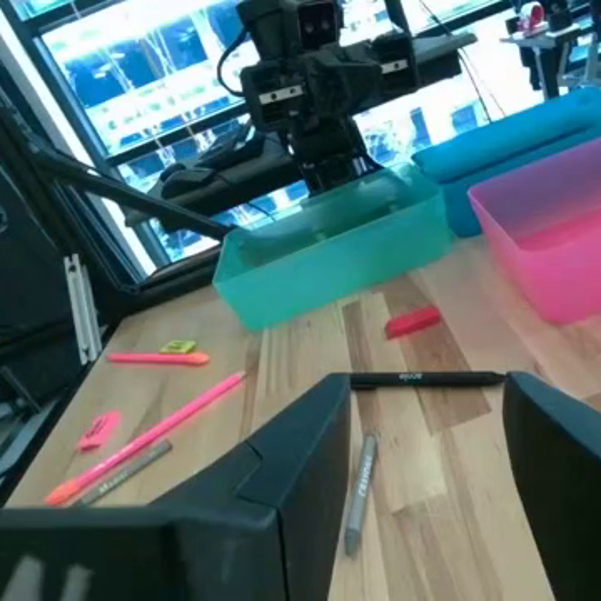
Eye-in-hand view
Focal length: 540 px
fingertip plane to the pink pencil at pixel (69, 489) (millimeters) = 255
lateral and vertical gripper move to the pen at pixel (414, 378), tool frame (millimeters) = right 12 and down 138
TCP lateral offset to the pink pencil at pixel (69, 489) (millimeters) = left 264
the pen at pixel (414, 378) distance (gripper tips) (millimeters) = 295
